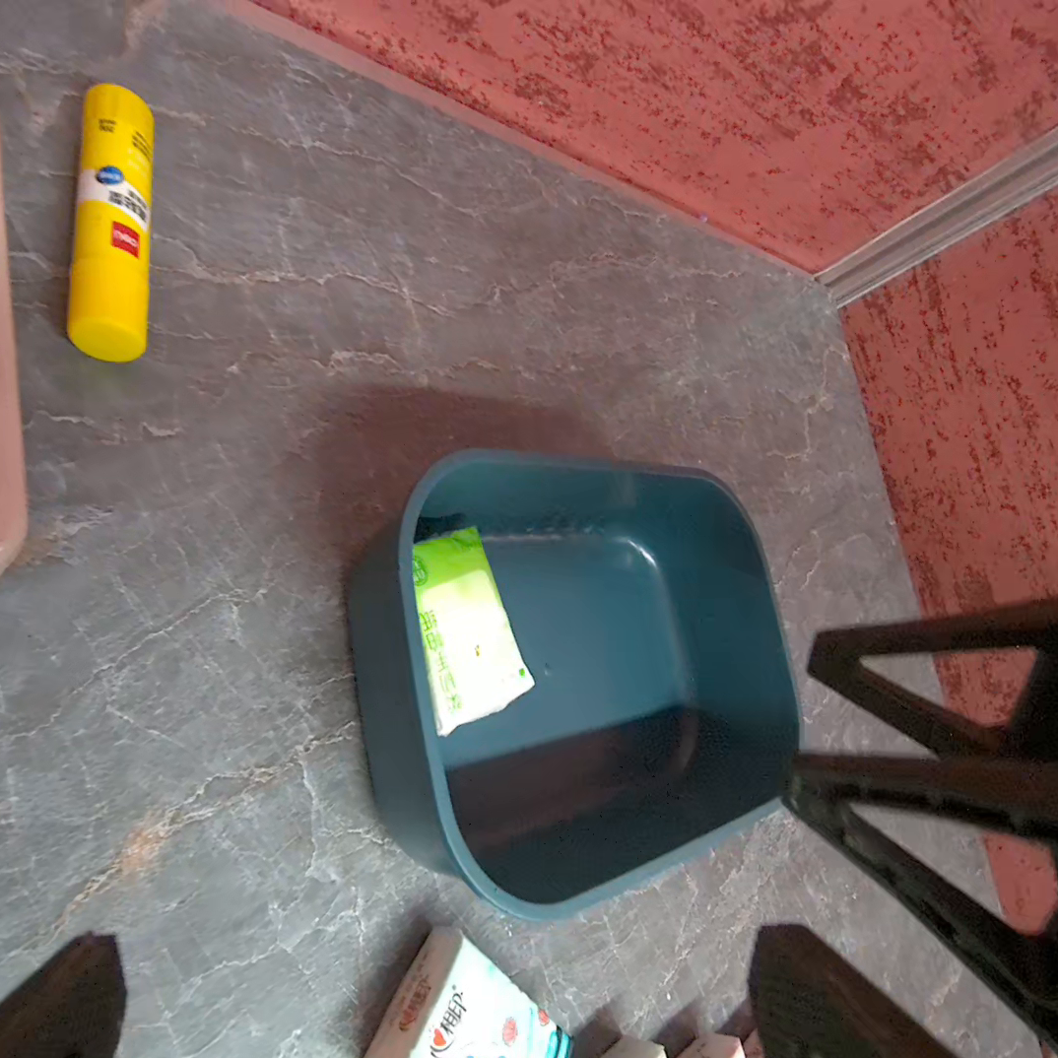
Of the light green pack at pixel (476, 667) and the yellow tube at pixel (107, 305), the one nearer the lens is the yellow tube.
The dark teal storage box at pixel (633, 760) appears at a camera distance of 0.363 m.
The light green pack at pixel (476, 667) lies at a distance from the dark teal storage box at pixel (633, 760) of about 0.139 m.
